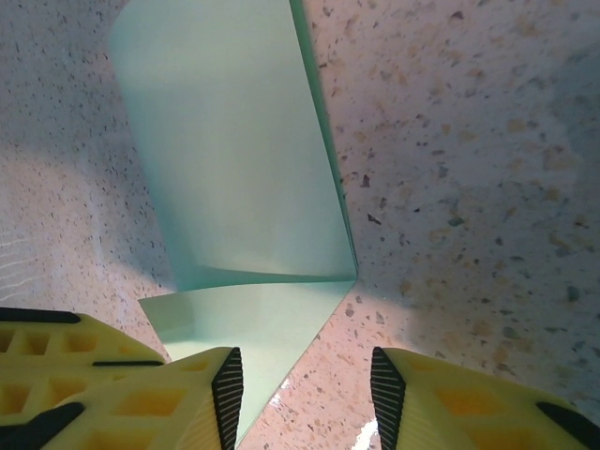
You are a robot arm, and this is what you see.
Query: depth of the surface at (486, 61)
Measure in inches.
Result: 2.8 in
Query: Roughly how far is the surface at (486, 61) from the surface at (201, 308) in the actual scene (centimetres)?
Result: 13.4 cm
